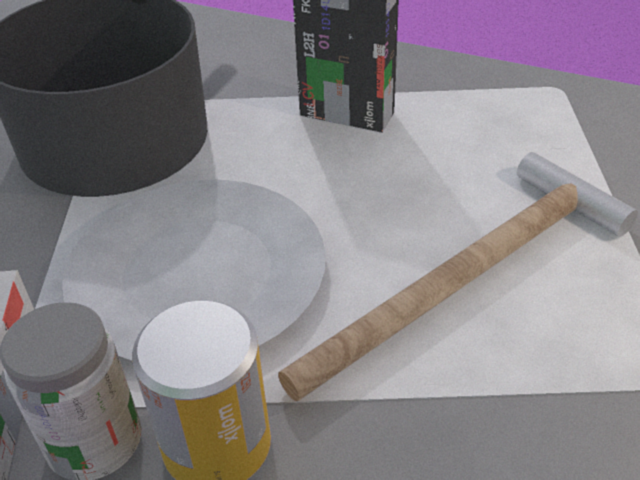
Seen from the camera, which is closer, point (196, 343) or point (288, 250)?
point (196, 343)

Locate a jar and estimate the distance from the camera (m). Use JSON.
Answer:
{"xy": [71, 390], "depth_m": 0.449}

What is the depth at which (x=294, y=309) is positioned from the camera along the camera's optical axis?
1.963 feet

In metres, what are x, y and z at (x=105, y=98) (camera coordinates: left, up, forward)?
(0.183, 0.121, 0.658)

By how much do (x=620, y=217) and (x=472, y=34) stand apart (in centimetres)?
161.9

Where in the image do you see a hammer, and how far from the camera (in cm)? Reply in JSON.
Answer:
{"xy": [460, 271], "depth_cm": 60.9}

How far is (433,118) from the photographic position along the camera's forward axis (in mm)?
804

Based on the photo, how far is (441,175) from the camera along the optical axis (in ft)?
2.411

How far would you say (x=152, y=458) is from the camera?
524mm

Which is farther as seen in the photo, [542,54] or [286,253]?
[542,54]

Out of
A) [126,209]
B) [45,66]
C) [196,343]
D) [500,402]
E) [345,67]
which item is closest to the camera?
[196,343]

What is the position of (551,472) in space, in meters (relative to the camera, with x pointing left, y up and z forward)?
(-0.152, -0.153, 0.506)

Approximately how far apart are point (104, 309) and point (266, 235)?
151 mm

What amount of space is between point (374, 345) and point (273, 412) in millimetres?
89

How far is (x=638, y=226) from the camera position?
0.676 m

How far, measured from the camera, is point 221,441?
462 millimetres

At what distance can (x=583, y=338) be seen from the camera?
23.04 inches

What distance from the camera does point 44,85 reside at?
81.8 centimetres

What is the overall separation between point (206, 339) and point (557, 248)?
0.341 meters
